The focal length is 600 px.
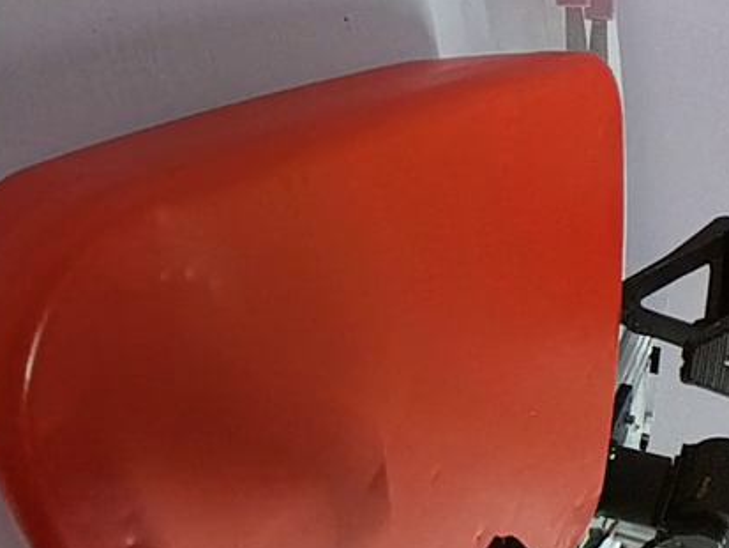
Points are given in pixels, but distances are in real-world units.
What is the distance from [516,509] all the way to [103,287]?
0.446 feet

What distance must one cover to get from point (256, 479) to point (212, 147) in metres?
0.046

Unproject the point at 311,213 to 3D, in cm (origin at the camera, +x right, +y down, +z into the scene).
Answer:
(-0.7, -0.8, 8.2)

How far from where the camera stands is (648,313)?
0.797ft

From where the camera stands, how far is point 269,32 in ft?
0.483

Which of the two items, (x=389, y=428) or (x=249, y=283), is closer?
(x=249, y=283)

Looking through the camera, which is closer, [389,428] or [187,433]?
[187,433]

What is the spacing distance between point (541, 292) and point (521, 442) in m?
0.039

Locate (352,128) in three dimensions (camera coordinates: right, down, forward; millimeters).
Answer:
(-2, -21, 87)

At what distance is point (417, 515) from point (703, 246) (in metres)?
0.196

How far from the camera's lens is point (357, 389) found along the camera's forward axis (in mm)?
96

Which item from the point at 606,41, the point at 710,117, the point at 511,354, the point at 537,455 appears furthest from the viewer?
the point at 710,117

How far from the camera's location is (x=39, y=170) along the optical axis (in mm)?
97

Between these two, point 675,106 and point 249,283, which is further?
point 675,106

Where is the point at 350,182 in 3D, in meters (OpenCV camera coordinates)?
(-0.002, -0.013, 0.087)

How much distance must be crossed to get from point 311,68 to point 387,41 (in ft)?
0.132

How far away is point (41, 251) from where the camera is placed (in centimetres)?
5.8

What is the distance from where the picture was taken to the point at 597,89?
0.155 metres

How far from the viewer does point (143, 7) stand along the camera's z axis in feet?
0.382

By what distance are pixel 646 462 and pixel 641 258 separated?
204 mm

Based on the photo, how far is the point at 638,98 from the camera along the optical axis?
1.600ft

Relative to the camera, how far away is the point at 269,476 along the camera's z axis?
0.273ft

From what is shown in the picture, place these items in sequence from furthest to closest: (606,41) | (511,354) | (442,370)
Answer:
(606,41), (511,354), (442,370)
